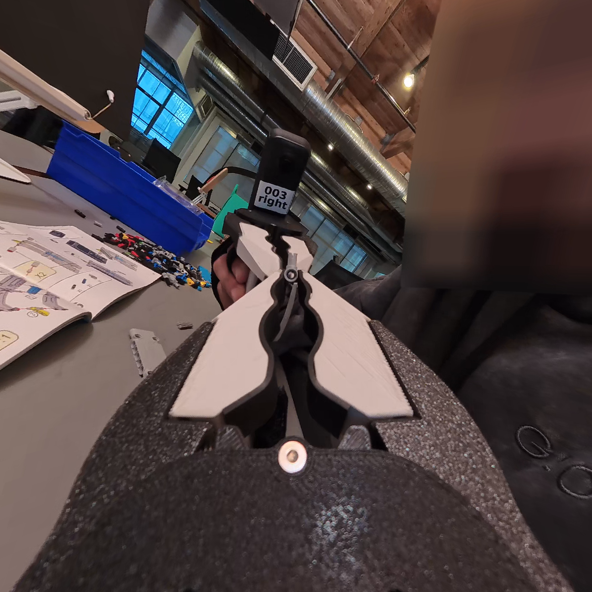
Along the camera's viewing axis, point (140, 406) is 2.6 in out.
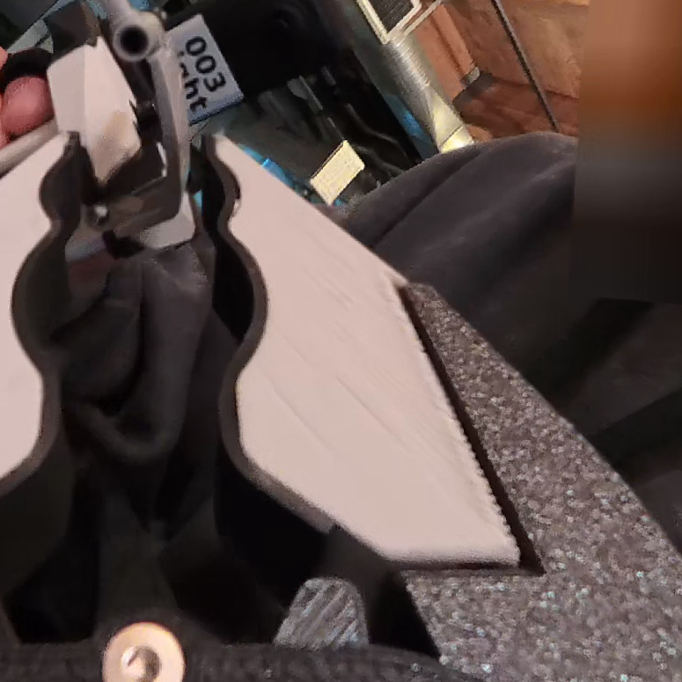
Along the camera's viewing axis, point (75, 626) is 10.4 in out.
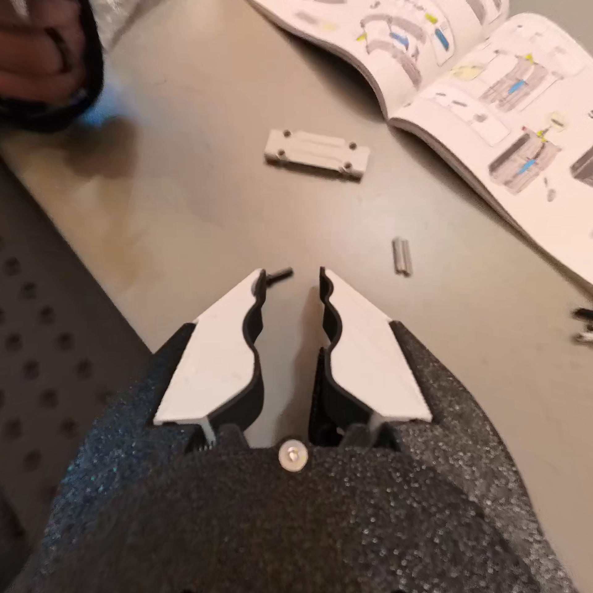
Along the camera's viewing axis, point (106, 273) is 6.9 in out.
